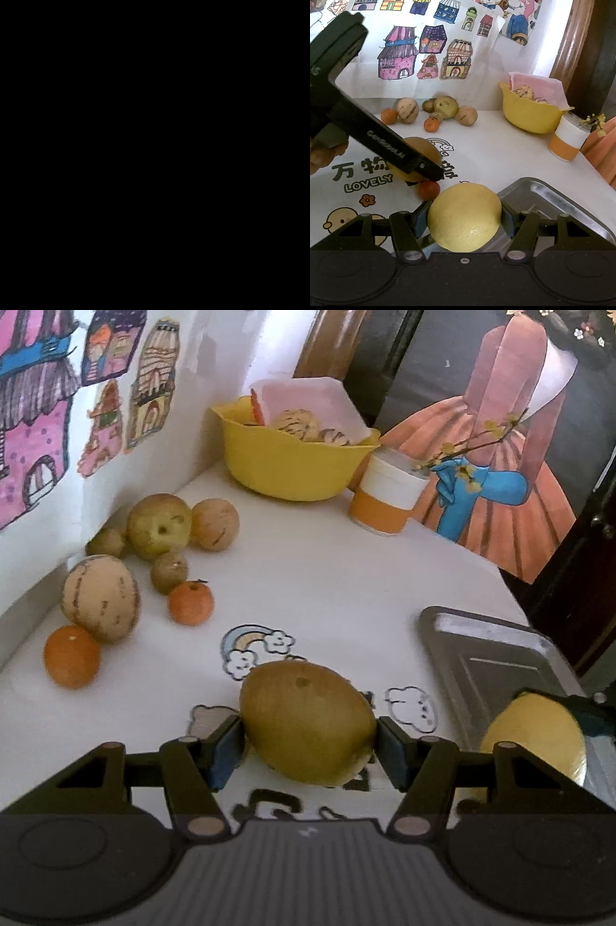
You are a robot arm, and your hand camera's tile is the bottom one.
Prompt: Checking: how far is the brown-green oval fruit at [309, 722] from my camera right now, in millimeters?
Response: 126 mm.

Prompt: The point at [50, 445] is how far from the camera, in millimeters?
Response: 121 mm.

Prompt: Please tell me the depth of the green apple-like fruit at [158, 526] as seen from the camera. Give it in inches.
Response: 8.8 in.

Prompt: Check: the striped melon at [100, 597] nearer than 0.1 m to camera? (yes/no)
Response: No.

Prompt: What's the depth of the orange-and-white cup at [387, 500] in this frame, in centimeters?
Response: 41.9 cm.

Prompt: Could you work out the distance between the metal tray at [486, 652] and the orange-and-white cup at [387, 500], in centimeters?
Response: 22.2 cm.

